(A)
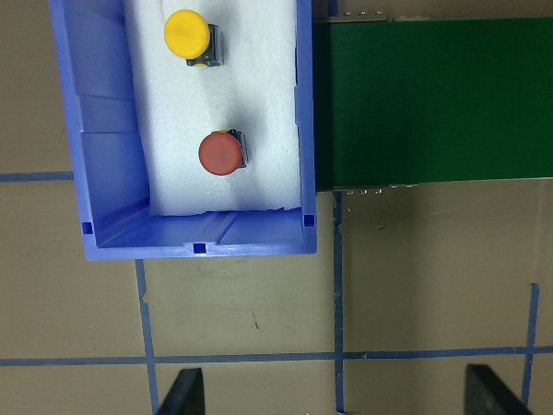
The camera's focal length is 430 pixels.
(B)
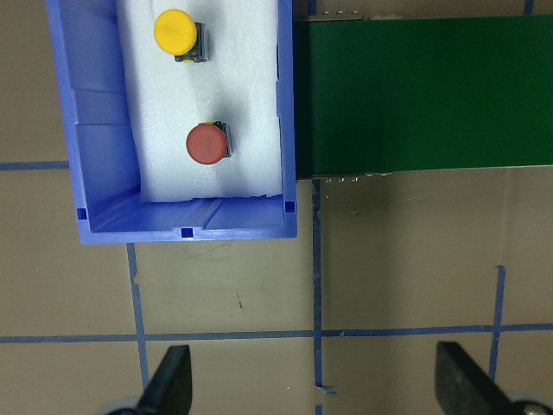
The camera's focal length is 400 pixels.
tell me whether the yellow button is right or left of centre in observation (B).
left
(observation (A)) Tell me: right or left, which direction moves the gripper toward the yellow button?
left
